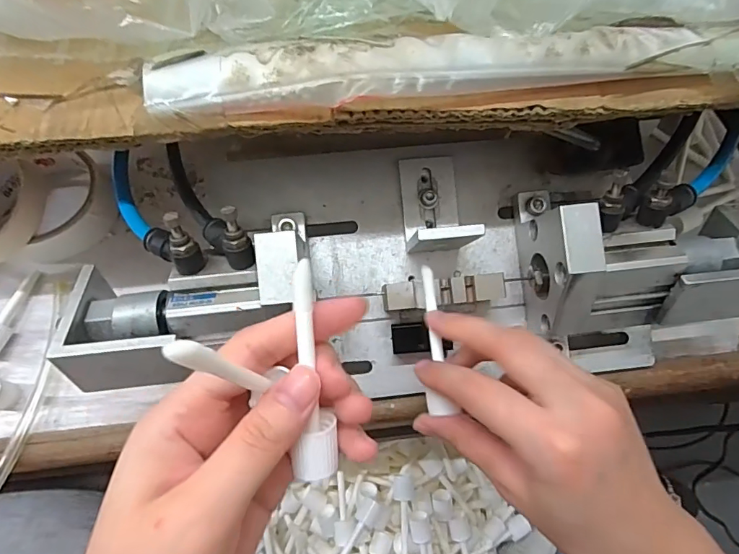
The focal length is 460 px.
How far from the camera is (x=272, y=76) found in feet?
0.682

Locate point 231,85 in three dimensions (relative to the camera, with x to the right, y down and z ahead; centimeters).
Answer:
(-6.2, -8.7, 21.0)

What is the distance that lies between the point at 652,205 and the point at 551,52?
97 millimetres

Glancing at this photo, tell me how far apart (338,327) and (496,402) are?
0.259 ft

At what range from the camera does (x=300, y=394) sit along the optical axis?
0.535 feet

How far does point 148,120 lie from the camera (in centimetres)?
21.4

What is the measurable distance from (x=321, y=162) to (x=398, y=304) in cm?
10.8

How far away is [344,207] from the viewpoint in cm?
29.8

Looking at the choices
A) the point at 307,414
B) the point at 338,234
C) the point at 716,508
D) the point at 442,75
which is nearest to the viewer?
the point at 307,414

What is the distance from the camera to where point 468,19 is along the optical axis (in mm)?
210

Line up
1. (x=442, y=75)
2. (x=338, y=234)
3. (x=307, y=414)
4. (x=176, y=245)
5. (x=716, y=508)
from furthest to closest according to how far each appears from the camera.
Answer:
(x=716, y=508), (x=338, y=234), (x=176, y=245), (x=442, y=75), (x=307, y=414)

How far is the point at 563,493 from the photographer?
180 mm

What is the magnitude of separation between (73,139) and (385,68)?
0.148 meters

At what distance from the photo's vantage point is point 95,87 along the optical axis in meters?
0.225

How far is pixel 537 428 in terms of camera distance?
0.182 metres

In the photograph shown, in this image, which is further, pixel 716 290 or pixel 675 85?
pixel 716 290

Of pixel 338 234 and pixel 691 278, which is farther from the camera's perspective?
pixel 338 234

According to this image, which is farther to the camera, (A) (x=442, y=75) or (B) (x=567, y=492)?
(A) (x=442, y=75)

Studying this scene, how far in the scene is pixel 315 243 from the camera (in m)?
0.297

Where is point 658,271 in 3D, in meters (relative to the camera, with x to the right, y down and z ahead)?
(0.154, -0.003, 0.240)

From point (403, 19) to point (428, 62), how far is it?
46 mm

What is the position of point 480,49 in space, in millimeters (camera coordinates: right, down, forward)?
(51, -105, 210)

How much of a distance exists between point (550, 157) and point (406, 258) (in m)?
0.117
